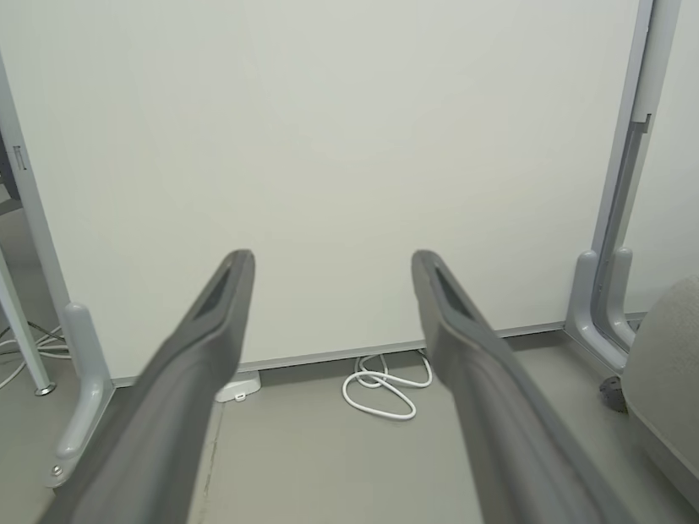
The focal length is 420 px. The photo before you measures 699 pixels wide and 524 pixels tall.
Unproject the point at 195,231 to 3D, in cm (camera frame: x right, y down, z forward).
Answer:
(-25.0, -5.1, 66.8)

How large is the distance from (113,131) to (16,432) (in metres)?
0.60

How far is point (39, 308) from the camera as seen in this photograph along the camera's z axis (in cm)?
119.5

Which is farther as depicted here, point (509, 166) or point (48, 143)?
point (509, 166)

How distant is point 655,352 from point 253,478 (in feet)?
2.03

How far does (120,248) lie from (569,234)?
0.80 metres

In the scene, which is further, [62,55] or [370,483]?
[370,483]

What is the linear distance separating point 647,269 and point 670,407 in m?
0.41

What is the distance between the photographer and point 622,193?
767mm

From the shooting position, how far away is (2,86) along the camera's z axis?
0.53m

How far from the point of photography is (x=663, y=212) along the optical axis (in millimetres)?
798

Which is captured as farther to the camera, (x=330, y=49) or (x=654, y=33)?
(x=654, y=33)

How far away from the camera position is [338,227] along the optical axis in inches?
27.72

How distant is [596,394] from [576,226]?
322 millimetres

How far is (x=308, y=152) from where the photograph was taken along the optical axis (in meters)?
0.64

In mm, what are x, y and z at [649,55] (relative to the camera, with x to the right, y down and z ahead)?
(506, -348, 659)

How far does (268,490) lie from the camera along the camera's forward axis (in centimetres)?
64.8

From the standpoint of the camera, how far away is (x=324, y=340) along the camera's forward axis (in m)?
0.80

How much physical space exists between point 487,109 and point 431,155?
11.5cm

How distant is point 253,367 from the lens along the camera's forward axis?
801 mm

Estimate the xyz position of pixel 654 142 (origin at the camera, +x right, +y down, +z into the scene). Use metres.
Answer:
(0.555, -0.217, 0.728)
